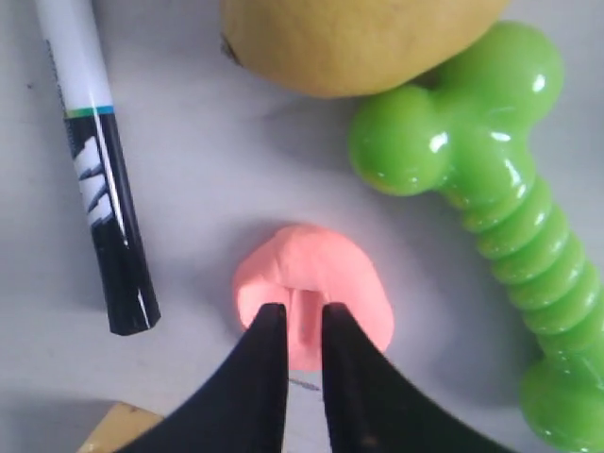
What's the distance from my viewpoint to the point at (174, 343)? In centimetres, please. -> That's 17.7cm.
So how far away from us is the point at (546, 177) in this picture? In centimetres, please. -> The point at (546, 177) sits about 14.8cm away.
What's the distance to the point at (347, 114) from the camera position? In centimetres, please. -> It's roughly 14.9cm from the lens.
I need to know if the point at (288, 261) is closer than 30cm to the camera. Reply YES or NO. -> YES.
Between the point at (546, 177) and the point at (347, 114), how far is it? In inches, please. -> roughly 2.6in
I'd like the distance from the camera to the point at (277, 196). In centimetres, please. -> Around 15.8cm.
